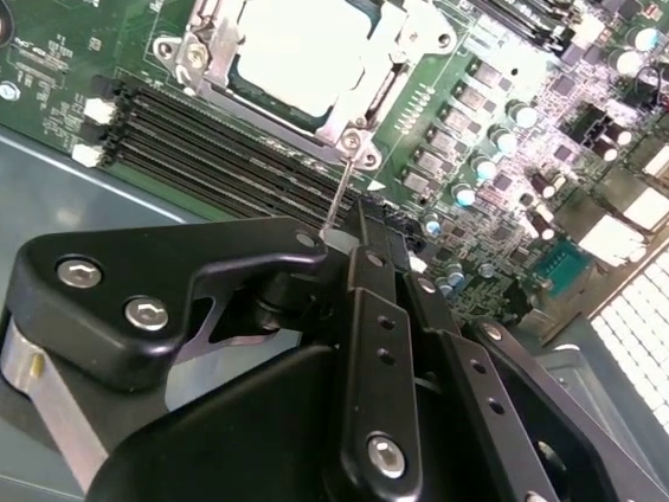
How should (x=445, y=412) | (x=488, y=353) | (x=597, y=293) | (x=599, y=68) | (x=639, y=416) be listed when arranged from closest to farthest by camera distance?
(x=445, y=412) < (x=488, y=353) < (x=639, y=416) < (x=599, y=68) < (x=597, y=293)

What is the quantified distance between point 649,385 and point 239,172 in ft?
0.603

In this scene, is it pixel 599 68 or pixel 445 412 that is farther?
pixel 599 68

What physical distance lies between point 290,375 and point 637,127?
0.646ft

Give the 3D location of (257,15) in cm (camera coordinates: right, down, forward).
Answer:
(-2.8, -8.6, 17.3)

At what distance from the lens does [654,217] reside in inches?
7.52

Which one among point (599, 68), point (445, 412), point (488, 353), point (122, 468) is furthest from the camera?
point (599, 68)

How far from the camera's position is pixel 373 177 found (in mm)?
213

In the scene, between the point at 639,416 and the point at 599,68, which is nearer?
the point at 639,416

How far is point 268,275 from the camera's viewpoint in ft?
0.341

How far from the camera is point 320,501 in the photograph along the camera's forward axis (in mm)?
60

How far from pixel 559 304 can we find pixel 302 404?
191 millimetres

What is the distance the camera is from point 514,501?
2.48 inches

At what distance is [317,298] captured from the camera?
111 mm

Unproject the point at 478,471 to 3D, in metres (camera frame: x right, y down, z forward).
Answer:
(0.022, 0.034, 0.071)

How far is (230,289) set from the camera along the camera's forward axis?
96mm

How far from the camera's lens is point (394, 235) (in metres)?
0.146

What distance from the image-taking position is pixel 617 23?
17.9cm

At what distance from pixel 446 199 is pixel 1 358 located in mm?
182

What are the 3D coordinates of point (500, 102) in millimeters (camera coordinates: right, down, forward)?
(69, -62, 195)

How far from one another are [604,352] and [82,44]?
246mm

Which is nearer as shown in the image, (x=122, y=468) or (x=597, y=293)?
(x=122, y=468)

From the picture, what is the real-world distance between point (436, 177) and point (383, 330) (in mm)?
136
